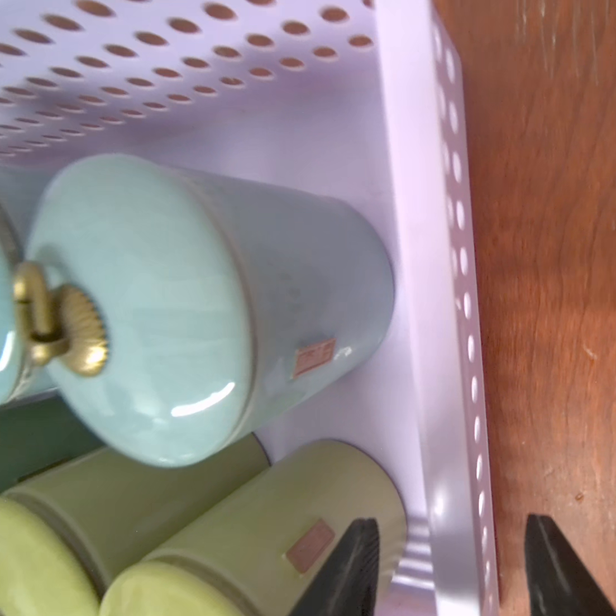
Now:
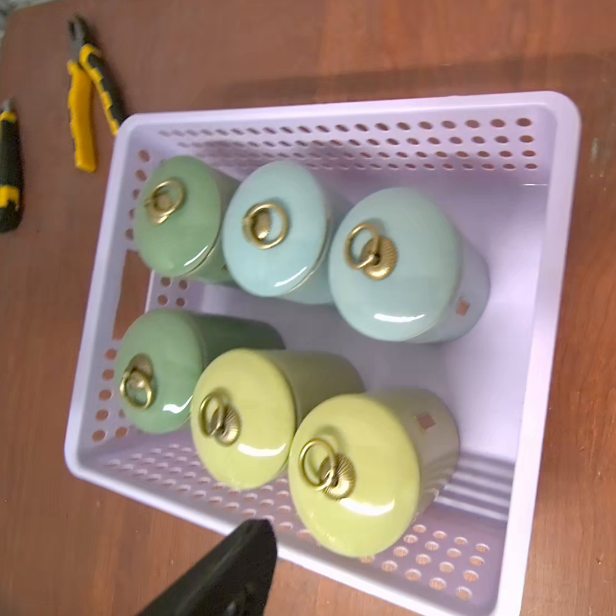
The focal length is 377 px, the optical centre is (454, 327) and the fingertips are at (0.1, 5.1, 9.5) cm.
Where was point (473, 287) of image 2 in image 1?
[335, 303]
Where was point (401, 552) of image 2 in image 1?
out of view
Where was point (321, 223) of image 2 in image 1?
out of view
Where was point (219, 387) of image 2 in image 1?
out of view
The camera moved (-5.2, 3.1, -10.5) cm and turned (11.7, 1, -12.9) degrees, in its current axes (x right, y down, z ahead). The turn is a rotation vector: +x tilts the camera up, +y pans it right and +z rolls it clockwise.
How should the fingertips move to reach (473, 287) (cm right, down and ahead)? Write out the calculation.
Match in image 1: (335, 303)
Lens distortion: small
Without the rotation = (335, 303) rotated by (-11.7, -1, 12.9) degrees = (327, 353)
Disparity in x = 327 - 473 = -146 px
Pixels from centre = 327 - 454 = -127 px
Depth = (focal length * move right - pixels from centre * move ahead) / disparity = (377 * (-5.2) - (-127) * (-10.5)) / (-146) = (-1960.4 - 1333.5) / (-146) = -3293.9 / (-146) = 22.6 cm
Right of the camera ~ 1.1 cm
Down from the camera ~ -2.2 cm
Offset = (right, down, depth) - fingertips = (1.1, -2.2, 22.6) - (0.1, 5.1, 9.5) = (1.0, -7.3, 13.1) cm
Would the fingertips close on that exact spot? no
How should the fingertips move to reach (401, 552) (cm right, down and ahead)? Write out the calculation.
Match in image 1: out of view, so can't triangulate
Estimated depth ~ 22.3 cm
Right of the camera ~ -3.1 cm
Down from the camera ~ 12.4 cm
Offset = (right, down, depth) - fingertips = (-3.1, 12.4, 22.3) - (0.1, 5.1, 9.5) = (-3.2, 7.3, 12.8) cm
Would the fingertips close on that exact spot? no
